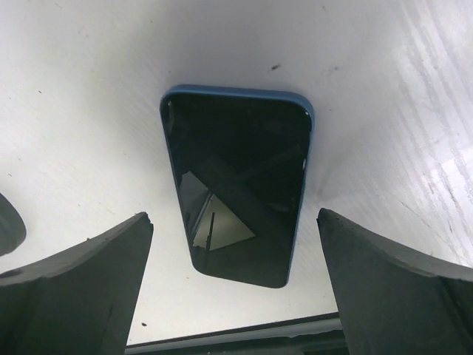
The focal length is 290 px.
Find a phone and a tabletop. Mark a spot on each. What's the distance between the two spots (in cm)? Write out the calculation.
Phone: at (236, 156), depth: about 14.2 cm
Tabletop: at (80, 103), depth: about 15.3 cm
Offset across the image: about 8.8 cm
Depth offset = 15.3 - 14.2 = 1.1 cm
Distance = sqrt(offset across the image^2 + depth offset^2) = sqrt(8.8^2 + 1.1^2) = 8.9 cm
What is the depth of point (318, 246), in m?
0.18
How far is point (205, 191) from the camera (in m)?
0.16
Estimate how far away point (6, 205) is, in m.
0.23
